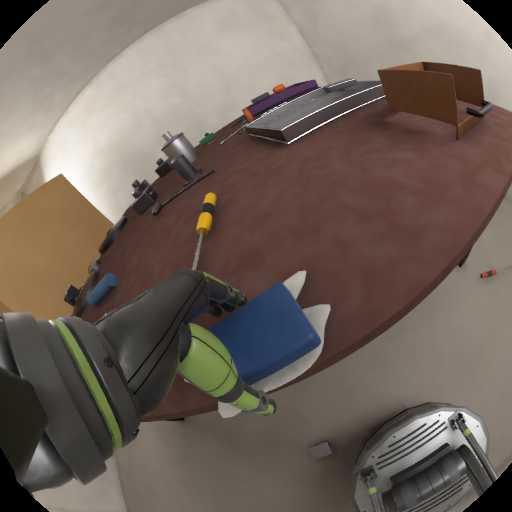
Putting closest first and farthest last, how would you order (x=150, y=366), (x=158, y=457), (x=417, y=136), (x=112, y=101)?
(x=150, y=366) < (x=417, y=136) < (x=158, y=457) < (x=112, y=101)

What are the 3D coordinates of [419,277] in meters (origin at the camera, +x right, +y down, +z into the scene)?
(0.168, 0.022, 0.154)

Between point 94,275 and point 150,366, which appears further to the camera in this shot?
point 94,275

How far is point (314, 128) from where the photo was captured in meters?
0.487

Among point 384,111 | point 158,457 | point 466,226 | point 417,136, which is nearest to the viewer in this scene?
point 466,226

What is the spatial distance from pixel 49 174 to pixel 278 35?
3.170 metres

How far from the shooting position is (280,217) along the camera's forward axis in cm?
32.5

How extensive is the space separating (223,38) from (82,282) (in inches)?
104.49

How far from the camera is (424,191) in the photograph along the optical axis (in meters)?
0.199

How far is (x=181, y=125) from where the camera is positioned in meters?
1.687

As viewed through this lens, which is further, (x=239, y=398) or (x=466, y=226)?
(x=466, y=226)

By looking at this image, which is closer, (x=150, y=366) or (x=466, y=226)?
(x=150, y=366)

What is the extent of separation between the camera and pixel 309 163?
387 mm

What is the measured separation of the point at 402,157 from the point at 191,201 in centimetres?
60.3

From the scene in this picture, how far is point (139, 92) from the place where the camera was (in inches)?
50.84

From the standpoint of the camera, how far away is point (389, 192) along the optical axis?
234 millimetres

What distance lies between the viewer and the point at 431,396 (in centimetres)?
44.3

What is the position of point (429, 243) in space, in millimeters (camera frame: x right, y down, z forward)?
(197, -14, 164)

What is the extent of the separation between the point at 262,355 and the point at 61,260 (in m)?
1.696

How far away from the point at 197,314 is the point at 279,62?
257.2 cm

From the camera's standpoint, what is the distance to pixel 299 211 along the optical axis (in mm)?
310

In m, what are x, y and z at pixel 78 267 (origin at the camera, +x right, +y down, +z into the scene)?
(-1.406, 0.091, 1.124)

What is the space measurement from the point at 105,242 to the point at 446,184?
65.01 inches
